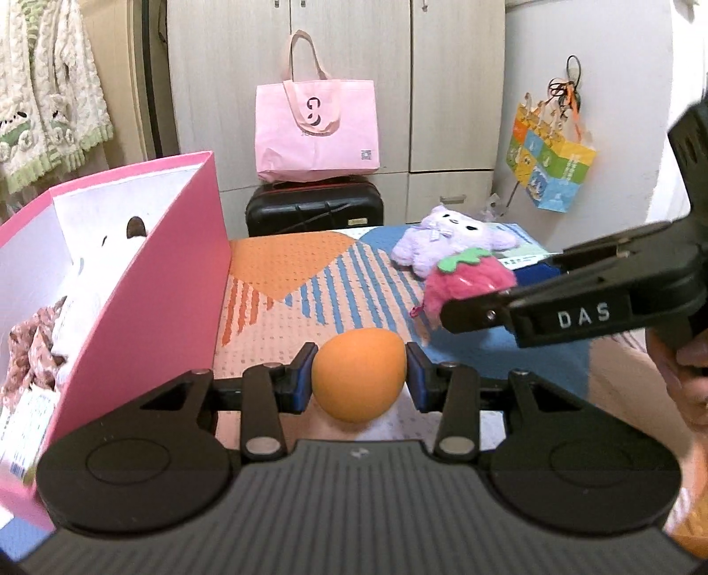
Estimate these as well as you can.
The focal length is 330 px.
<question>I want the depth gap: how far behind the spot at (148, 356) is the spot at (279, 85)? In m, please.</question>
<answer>0.634 m</answer>
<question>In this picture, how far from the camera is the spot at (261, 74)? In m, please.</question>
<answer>0.752 m</answer>
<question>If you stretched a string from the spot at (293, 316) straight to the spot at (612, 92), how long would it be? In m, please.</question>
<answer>0.815 m</answer>
